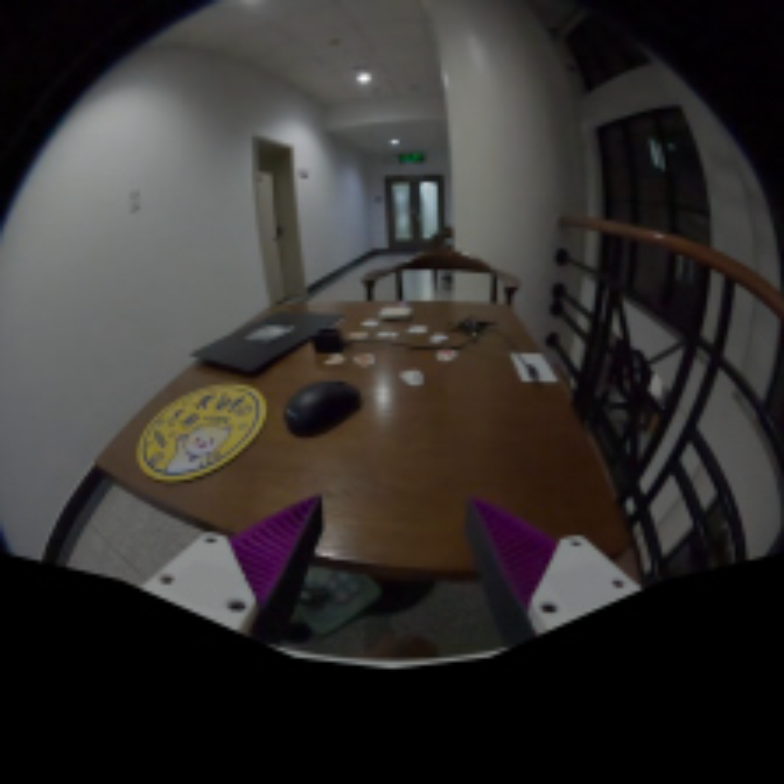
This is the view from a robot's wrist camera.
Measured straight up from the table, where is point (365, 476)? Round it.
About 0 cm.
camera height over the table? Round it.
About 24 cm.
